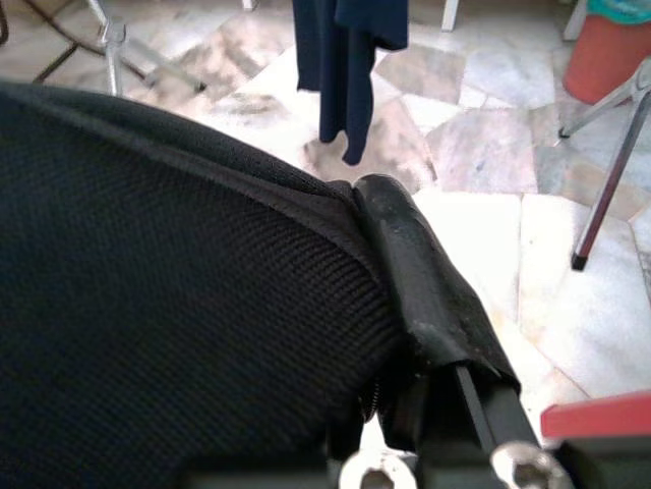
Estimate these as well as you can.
[INFO] the surface at (461, 416) observed depth (inches): 2.9
[INFO] shallower of the surface at (431, 183) and the surface at (216, 78): surface at (431, 183)
[INFO] the surface at (370, 53) range from camera (inches): 27.3
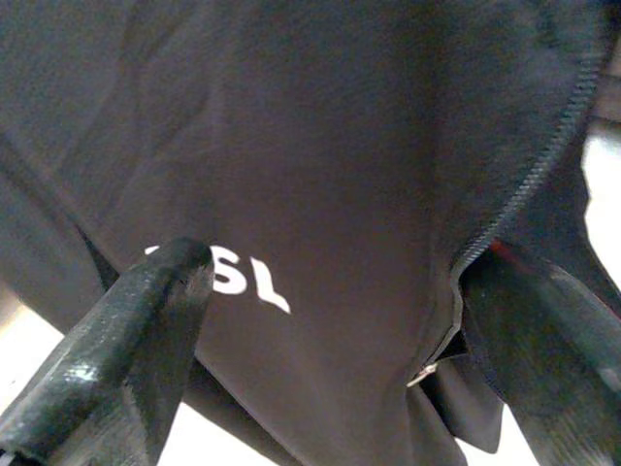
[INFO] the surface at (147, 438) observed depth (inches): 2.6
[INFO] the surface at (550, 427) range from camera (inches): 2.6
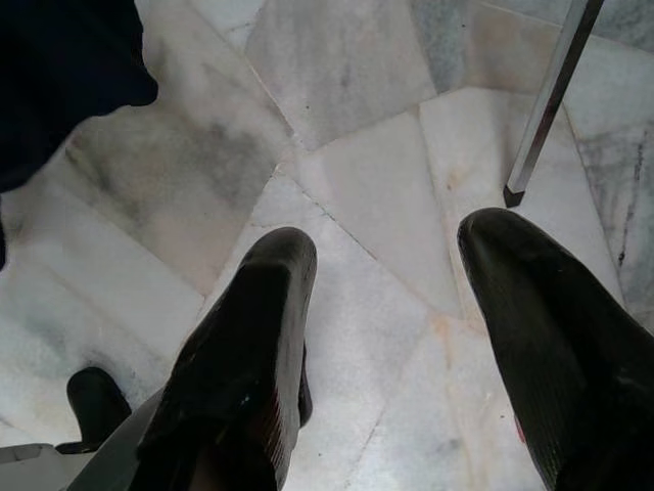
[INFO] the surface at (28, 387) observed depth (inches): 23.6
[INFO] the surface at (144, 388) range from camera (inches): 23.9
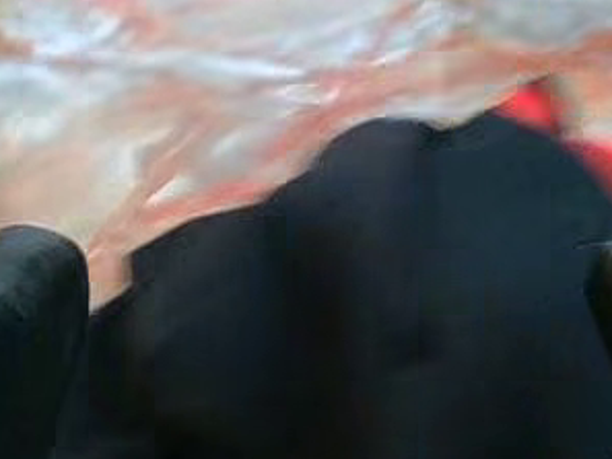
[INFO] the surface at (116, 89) observed depth (inches): 17.6
[INFO] the surface at (170, 120) range from camera (inches): 16.3
